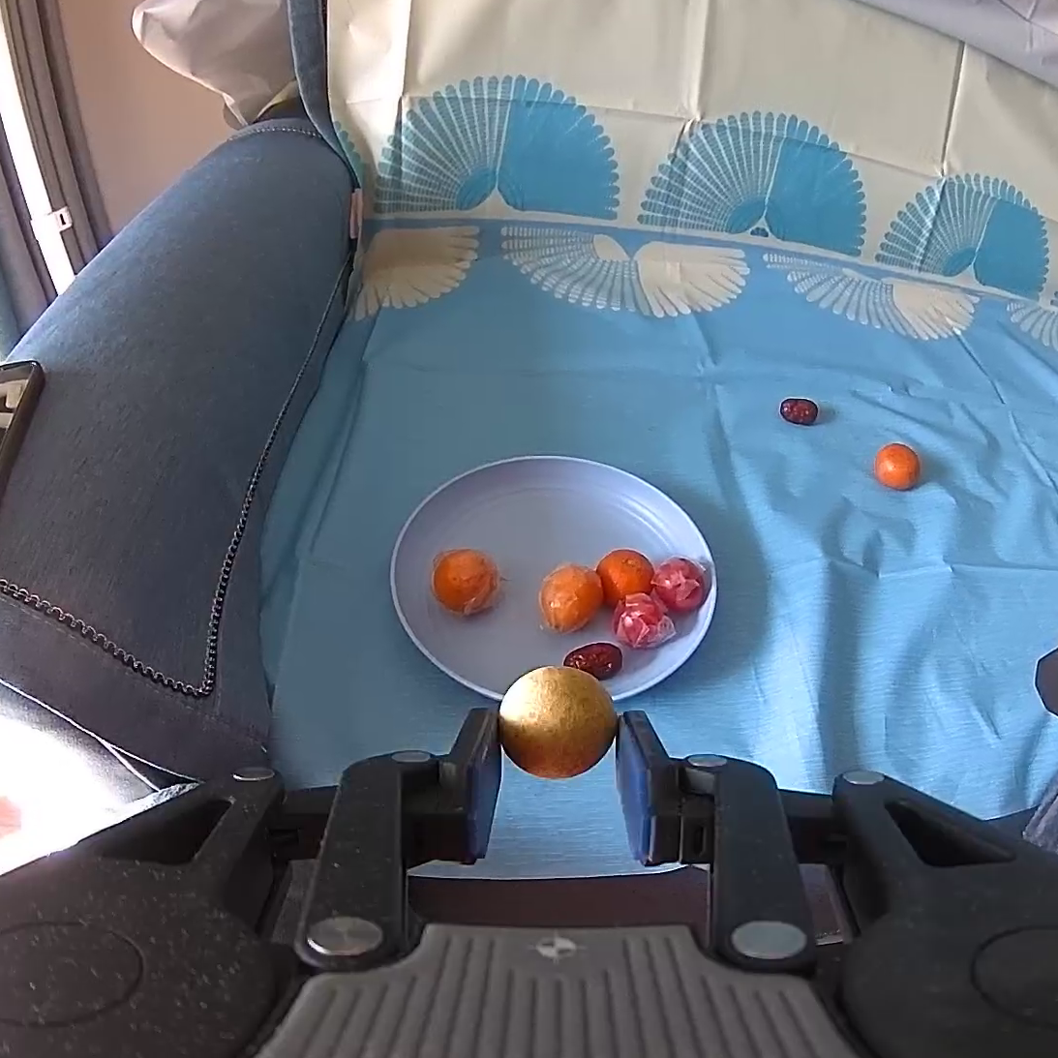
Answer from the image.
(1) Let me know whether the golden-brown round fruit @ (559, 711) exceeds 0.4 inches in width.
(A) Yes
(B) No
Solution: (A) Yes
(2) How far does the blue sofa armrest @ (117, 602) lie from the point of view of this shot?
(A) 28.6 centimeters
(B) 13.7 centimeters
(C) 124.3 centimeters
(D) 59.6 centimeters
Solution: (A) 28.6 centimeters
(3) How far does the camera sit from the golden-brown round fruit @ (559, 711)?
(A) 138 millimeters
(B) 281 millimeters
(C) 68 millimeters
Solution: (A) 138 millimeters
